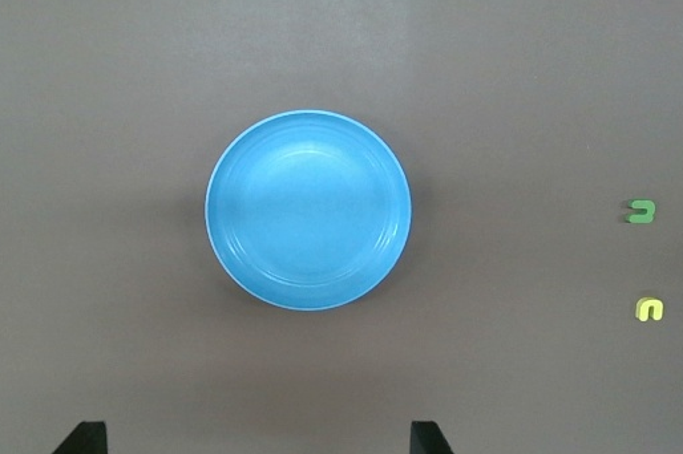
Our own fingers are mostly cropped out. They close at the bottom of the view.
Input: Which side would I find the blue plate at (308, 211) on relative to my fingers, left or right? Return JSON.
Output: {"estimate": "right"}
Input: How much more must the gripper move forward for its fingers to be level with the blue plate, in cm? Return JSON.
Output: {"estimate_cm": 35.4}
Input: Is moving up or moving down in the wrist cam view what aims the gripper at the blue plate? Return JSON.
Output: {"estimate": "up"}
